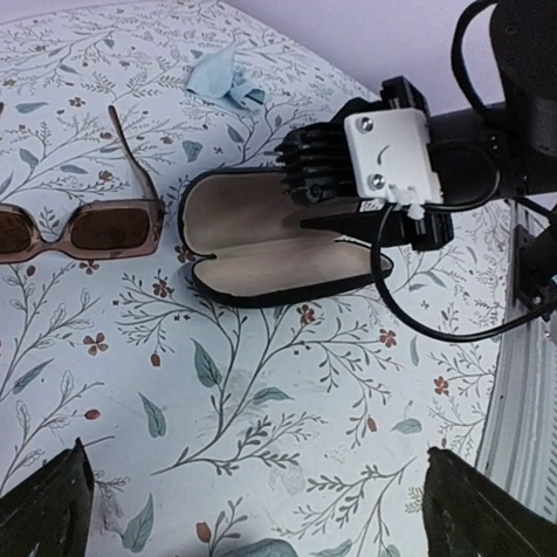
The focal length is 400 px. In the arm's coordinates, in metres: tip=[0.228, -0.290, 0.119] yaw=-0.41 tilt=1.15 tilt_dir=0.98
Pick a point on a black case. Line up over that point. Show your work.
Black case: at (239, 217)
Going straight down, the gripper lands at: (172, 507)
Offset right in the image: about 0.021 m
Offset up in the image: about 0.187 m
Image right, in the arm's axes = (cos(yaw), sin(yaw)) = (cos(-0.41), sin(-0.41)) = (0.917, -0.399)
Image up, in the arm's axes = (-sin(yaw), cos(yaw)) = (0.399, 0.917)
Move = offset right * image right + offset up * image up = 0.021 * (0.917, -0.399) + 0.187 * (0.399, 0.917) = (0.094, 0.163) m
Goal = tip + move = (0.228, -0.290) + (0.094, 0.163) = (0.322, -0.127) m
Distance to move = sqrt(0.094^2 + 0.163^2) = 0.188 m
Lined up before the move (within 0.02 m)? 0.188 >= 0.02, so no
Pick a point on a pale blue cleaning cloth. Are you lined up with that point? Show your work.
Pale blue cleaning cloth: at (218, 82)
Going straight down, the gripper lands at: (172, 507)
Offset right in the image: about -0.008 m (measured in the arm's xy plane; from this camera angle, the point appears right of the landing spot)
Offset up in the image: about 0.413 m
Image right, in the arm's axes = (cos(yaw), sin(yaw)) = (cos(-0.41), sin(-0.41)) = (0.917, -0.399)
Image up, in the arm's axes = (-sin(yaw), cos(yaw)) = (0.399, 0.917)
Move = offset right * image right + offset up * image up = -0.008 * (0.917, -0.399) + 0.413 * (0.399, 0.917) = (0.157, 0.382) m
Goal = tip + move = (0.228, -0.290) + (0.157, 0.382) = (0.385, 0.092) m
Distance to move = sqrt(0.157^2 + 0.382^2) = 0.413 m
Lined up (within 0.02 m)? 0.413 >= 0.02, so no
